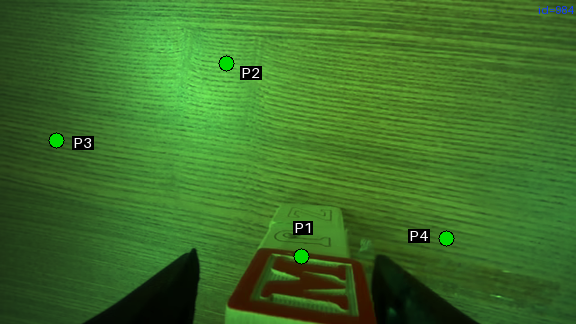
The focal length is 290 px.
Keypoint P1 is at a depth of 8 centimeters.
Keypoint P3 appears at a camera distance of 17 centimeters.
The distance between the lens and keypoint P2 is 15 centimeters.
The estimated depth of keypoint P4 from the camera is 14 centimeters.
